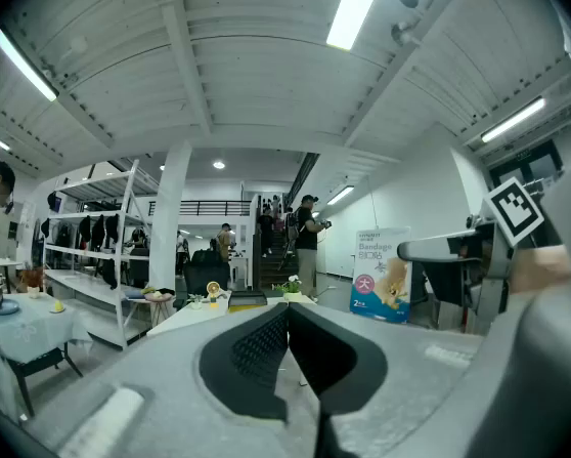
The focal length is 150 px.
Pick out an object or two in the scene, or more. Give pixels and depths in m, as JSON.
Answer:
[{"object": "bandage box", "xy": [382, 288], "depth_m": 0.191}]

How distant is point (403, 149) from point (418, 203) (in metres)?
1.09

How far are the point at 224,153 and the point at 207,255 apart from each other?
6287mm

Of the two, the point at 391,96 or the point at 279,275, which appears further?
the point at 279,275

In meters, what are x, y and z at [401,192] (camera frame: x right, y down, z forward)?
(2.198, -0.700, 2.468)

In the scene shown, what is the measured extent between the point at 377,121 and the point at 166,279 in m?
3.53

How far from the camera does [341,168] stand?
3.11 metres

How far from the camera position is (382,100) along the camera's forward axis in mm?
1306

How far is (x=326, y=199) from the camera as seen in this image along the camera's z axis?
4.65 m

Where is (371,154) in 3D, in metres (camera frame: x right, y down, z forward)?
(1.468, -1.278, 2.268)

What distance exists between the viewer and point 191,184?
24.274 feet

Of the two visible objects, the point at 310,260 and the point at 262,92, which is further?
the point at 310,260

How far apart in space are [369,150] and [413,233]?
5.346ft

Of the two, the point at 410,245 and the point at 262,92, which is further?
the point at 262,92

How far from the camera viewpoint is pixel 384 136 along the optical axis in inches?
82.70

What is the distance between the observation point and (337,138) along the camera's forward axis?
2.14 meters

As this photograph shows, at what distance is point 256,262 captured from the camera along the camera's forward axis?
3579 millimetres

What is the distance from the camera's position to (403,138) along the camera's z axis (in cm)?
206.8
